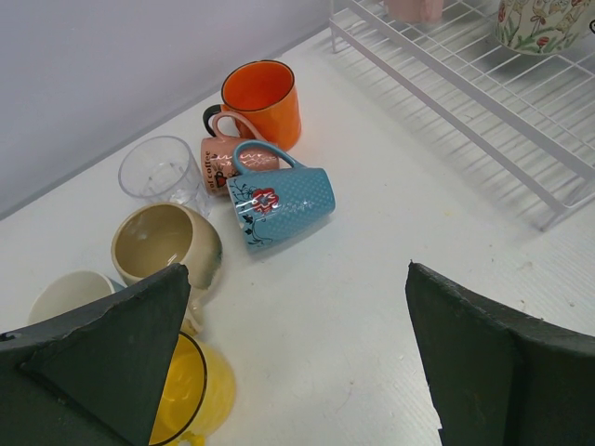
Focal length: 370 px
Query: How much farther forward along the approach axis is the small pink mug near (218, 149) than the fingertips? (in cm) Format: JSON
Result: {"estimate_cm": 24.9}
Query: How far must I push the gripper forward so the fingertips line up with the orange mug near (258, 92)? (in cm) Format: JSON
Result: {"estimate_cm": 35.5}
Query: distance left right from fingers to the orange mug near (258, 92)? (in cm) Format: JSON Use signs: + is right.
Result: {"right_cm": -5.6}
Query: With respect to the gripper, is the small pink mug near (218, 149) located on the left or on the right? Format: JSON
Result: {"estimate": "left"}
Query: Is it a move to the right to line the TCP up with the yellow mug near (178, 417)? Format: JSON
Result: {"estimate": false}
